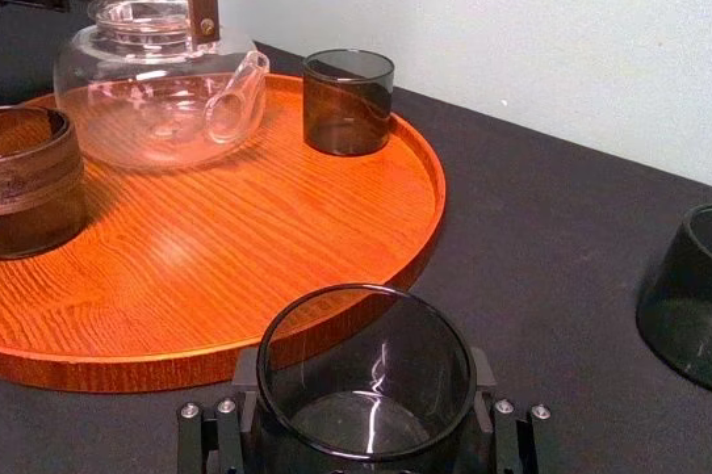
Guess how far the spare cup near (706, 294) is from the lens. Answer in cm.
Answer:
21.2
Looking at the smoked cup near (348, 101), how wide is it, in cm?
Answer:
6.4
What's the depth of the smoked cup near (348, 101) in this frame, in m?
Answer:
0.358
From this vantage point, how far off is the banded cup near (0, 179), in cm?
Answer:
23.7
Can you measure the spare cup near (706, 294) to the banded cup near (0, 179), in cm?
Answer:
31.4
